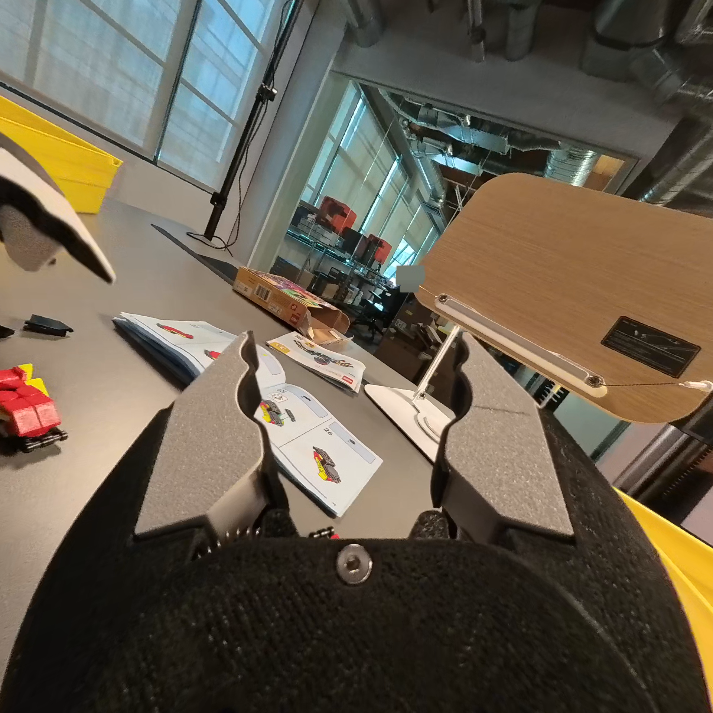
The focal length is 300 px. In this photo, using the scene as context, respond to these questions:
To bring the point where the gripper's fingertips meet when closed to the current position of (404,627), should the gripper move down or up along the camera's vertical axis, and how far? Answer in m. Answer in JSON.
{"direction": "down", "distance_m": 0.053}

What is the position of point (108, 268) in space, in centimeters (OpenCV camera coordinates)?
(-16.4, -5.8, 19.8)

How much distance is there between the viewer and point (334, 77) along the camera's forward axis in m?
3.084

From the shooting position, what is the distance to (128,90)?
2256 mm

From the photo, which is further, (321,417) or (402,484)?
(321,417)

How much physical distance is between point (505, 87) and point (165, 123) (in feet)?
9.245

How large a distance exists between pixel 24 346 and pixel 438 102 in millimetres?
3502

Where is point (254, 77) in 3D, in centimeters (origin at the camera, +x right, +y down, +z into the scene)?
(-98.5, -270.8, 290.2)

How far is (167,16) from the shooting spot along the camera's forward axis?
2216 millimetres

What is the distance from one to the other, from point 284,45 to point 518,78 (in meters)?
2.574

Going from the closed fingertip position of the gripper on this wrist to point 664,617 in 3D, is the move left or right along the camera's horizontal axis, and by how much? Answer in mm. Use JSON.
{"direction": "right", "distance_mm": 49}

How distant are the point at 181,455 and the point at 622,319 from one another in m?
0.427

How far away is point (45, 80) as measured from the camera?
6.316 feet

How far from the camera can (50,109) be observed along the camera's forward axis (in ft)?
6.511

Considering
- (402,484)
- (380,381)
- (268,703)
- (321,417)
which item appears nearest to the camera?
(268,703)

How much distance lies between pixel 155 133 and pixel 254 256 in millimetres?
1369

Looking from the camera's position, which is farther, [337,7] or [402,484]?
[337,7]

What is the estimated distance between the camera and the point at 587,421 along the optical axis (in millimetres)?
3681

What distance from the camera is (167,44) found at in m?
2.291

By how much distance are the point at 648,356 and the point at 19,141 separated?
0.724 metres

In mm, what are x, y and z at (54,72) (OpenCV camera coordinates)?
(-1962, -1839, 1940)

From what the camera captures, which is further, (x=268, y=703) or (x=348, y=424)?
(x=348, y=424)

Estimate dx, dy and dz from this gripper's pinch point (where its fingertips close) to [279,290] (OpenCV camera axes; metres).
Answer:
(-0.132, -0.099, 0.359)

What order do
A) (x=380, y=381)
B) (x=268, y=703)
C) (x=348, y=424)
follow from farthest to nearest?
(x=380, y=381) → (x=348, y=424) → (x=268, y=703)

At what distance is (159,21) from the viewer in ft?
7.213

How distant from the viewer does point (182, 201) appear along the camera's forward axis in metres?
2.912

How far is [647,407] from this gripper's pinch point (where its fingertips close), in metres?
0.329
